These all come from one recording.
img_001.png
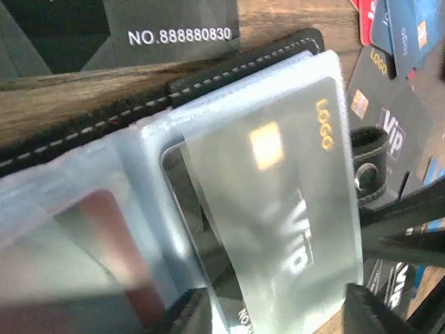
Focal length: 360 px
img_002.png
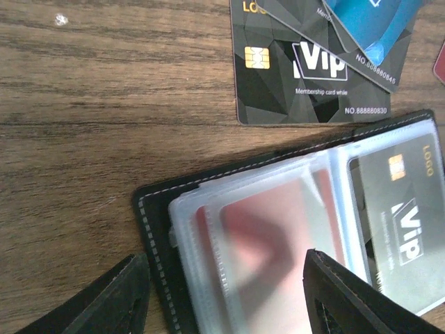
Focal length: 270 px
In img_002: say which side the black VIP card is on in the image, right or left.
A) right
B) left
A
